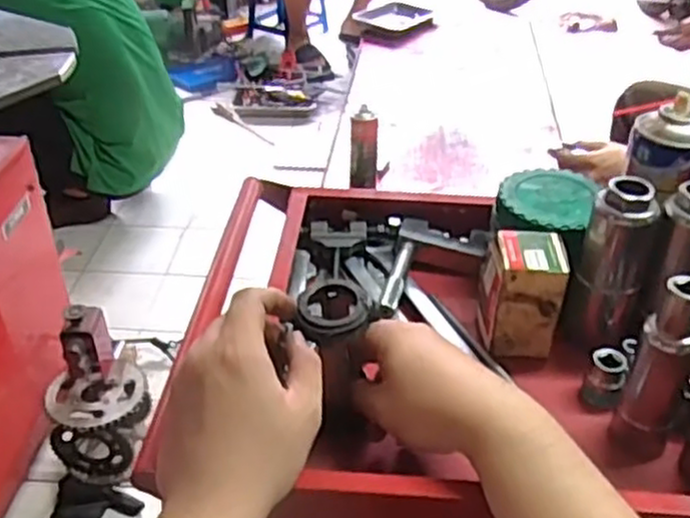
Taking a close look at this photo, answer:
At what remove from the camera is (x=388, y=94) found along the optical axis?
2.367m

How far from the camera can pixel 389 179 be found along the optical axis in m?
1.900

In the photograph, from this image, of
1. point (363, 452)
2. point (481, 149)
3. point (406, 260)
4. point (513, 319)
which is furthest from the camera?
point (481, 149)

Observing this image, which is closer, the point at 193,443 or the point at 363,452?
the point at 193,443

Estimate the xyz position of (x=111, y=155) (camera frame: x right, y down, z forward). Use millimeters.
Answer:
(-607, -269, 1950)

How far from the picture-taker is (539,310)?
1.939 feet

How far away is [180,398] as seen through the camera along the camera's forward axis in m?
0.437

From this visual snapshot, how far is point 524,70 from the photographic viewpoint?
2.475 meters

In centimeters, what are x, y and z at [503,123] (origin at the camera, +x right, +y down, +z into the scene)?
(46.3, -39.6, 218.3)

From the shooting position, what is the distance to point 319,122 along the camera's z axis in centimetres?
267.4

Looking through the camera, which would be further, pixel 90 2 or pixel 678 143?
pixel 90 2

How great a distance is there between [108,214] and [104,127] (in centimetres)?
32.0

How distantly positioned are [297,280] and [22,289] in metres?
0.878

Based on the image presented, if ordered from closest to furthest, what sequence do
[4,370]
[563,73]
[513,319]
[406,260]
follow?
[513,319] < [406,260] < [4,370] < [563,73]

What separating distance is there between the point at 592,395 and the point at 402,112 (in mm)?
1783

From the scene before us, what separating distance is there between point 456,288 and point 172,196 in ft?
5.749

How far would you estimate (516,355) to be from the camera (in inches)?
24.50

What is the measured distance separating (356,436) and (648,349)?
0.687 ft

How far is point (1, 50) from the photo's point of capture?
113.5 centimetres

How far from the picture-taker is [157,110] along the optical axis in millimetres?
2013

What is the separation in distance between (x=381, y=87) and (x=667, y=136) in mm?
1857

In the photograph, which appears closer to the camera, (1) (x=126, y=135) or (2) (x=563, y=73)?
(1) (x=126, y=135)

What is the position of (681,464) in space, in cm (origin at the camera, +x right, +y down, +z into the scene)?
(23.7, 14.4, 53.0)
